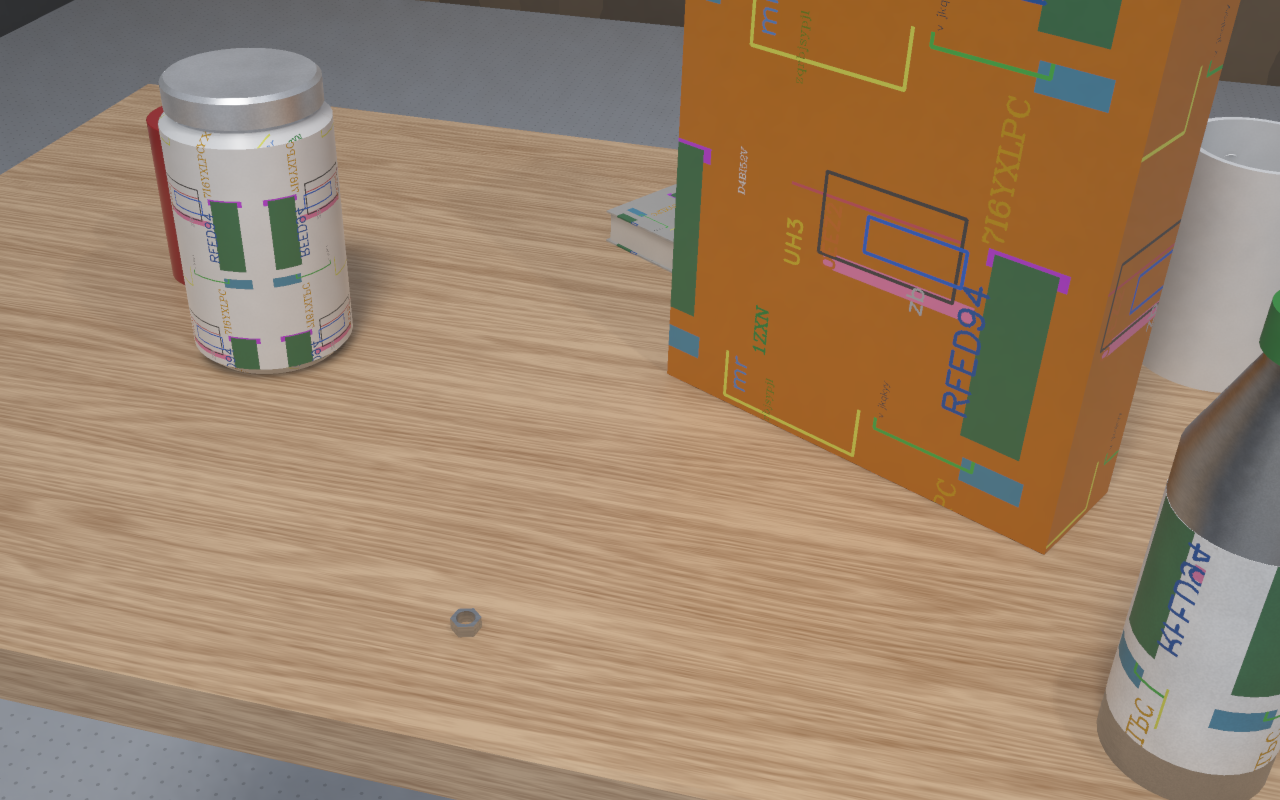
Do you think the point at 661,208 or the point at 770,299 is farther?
the point at 661,208

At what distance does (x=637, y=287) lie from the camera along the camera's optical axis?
0.705 m

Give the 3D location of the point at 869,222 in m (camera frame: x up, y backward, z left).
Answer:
(0.068, -0.522, -0.088)

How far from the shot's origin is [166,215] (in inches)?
26.55

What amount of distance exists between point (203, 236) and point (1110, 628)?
1.310 ft

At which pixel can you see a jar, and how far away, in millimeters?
(256, 207), 573 millimeters

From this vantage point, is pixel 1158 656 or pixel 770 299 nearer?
pixel 1158 656

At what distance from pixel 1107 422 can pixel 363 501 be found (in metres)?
0.294

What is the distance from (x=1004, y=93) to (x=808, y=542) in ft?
0.603

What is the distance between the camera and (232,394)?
0.608m

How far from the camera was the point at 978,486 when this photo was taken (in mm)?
537

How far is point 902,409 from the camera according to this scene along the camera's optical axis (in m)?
0.547

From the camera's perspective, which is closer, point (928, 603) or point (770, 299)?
point (928, 603)

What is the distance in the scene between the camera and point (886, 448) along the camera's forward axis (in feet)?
1.841

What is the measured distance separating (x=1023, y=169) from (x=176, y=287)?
429 mm

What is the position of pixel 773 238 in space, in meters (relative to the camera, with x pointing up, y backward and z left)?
(0.066, -0.557, -0.055)

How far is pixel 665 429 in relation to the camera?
0.595m

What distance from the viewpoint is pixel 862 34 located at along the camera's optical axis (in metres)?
0.491
